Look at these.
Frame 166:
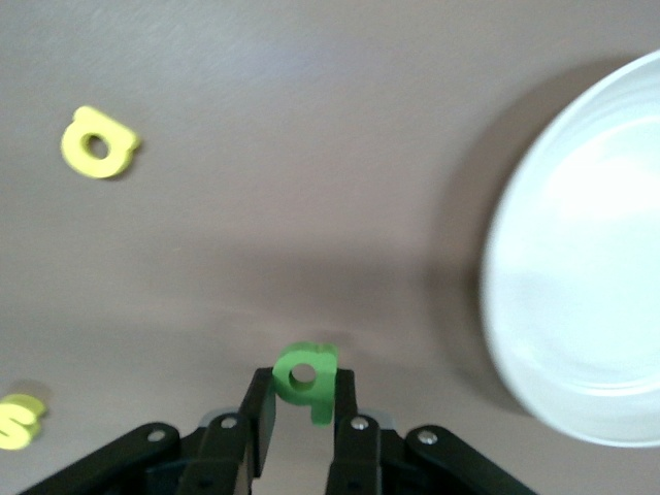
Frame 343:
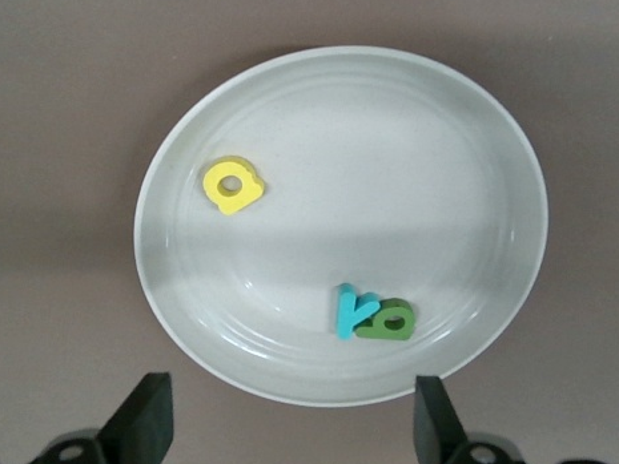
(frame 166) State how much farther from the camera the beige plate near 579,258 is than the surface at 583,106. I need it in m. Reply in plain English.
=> From the viewpoint, the beige plate near 579,258 is farther than the surface at 583,106 by approximately 0.039 meters.
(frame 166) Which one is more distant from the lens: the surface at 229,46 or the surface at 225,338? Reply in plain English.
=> Depth comparison of the surface at 229,46 and the surface at 225,338: the farther is the surface at 225,338.
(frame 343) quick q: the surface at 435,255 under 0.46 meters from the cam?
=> Yes.
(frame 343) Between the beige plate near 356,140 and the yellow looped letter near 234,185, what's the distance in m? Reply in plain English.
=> From the beige plate near 356,140 to the yellow looped letter near 234,185 it is 0.062 meters.
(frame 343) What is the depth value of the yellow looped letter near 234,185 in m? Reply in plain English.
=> Relative to the camera, the yellow looped letter near 234,185 sits at a depth of 0.251 meters.
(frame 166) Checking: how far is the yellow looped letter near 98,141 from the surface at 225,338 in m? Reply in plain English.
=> A straight line from the yellow looped letter near 98,141 to the surface at 225,338 would be 0.105 meters long.
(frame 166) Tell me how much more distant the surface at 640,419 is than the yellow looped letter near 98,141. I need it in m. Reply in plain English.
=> The depth of the surface at 640,419 exceeds that of the yellow looped letter near 98,141 by 0.048 meters.
